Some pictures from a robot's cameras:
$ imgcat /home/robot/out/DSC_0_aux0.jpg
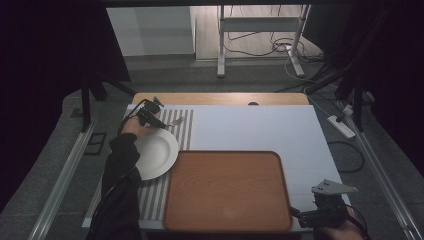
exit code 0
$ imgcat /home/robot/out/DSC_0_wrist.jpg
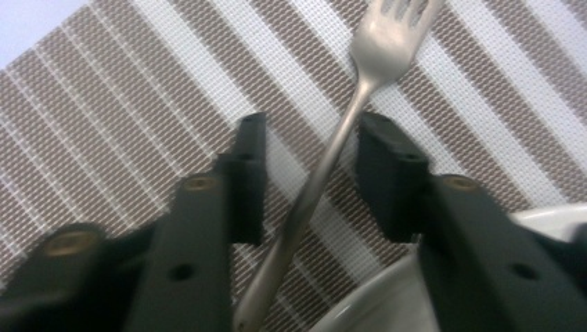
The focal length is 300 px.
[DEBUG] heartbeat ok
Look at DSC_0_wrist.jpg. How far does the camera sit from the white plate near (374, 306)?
Its depth is about 9.6 centimetres.

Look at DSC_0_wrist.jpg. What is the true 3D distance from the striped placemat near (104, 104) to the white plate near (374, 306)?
They're about 11.5 centimetres apart.

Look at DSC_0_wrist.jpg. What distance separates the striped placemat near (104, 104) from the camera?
10.5 centimetres or so.

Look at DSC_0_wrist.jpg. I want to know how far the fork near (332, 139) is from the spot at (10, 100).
approx 11.4 centimetres

